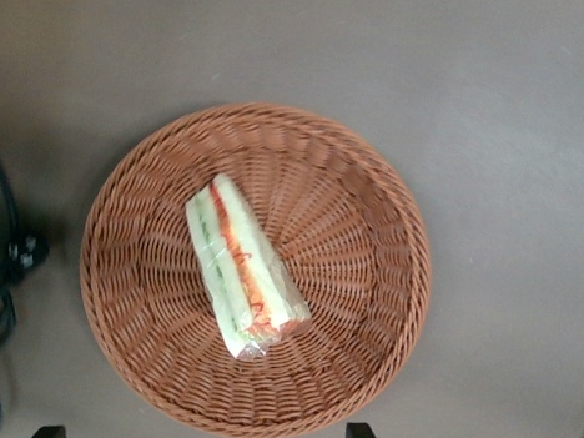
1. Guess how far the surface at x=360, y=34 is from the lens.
424 mm
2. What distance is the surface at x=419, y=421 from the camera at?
482 mm
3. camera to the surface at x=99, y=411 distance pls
476 mm
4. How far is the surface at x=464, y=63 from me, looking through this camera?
429 mm
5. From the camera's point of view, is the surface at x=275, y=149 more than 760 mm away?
no
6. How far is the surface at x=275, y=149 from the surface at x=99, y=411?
318 mm
